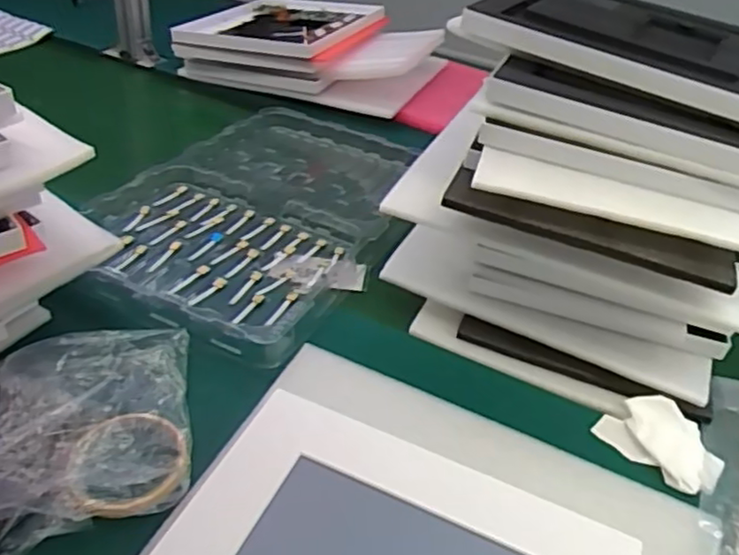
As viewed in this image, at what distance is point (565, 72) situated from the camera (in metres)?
0.580

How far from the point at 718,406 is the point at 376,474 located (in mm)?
343

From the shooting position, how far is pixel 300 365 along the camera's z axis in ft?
1.921

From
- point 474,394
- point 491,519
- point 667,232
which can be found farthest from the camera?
point 474,394

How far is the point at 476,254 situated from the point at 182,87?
0.700 metres

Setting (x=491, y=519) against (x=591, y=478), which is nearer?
(x=491, y=519)

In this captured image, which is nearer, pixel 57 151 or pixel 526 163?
pixel 57 151

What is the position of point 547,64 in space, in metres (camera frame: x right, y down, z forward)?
(0.162, -0.194, 0.589)

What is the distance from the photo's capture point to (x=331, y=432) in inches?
20.17

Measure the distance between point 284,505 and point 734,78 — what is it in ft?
1.672

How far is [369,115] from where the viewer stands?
101.7 centimetres

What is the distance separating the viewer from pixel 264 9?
1.175m

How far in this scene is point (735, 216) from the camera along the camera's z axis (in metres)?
0.534

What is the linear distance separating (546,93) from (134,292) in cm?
42.9

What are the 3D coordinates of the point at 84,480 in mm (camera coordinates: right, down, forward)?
(-208, 148, 471)

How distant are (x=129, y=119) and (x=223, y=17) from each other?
244 millimetres

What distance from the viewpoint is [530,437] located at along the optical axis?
55.5 cm

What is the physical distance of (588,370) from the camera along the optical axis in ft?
2.025

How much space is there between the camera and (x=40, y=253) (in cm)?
50.9

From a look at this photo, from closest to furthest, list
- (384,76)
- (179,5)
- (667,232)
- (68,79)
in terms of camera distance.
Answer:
1. (667,232)
2. (384,76)
3. (68,79)
4. (179,5)

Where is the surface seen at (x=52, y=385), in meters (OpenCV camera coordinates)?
(-0.257, 0.088, 0.525)

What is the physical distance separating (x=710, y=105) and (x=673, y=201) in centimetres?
8.4

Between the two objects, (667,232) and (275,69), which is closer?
(667,232)
